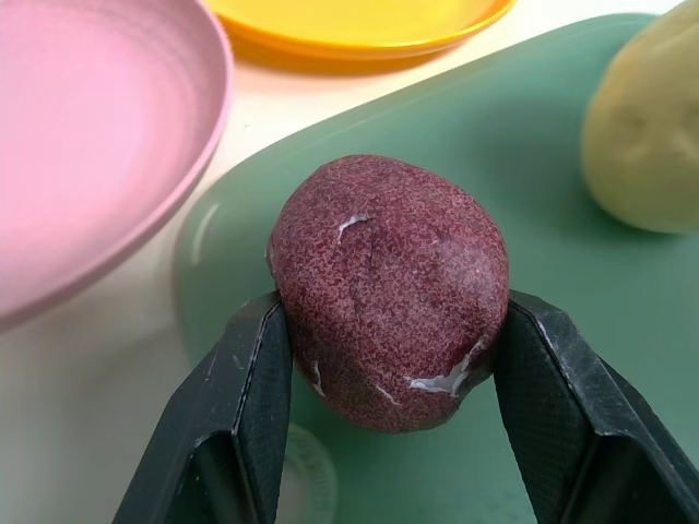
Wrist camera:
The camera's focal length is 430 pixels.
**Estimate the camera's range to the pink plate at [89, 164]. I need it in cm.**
15.7

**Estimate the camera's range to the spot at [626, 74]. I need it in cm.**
12.4

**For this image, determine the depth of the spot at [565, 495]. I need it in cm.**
6.7

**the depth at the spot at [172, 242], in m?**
0.144

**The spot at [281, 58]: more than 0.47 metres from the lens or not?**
no

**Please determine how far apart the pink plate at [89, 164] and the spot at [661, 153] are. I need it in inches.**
7.3

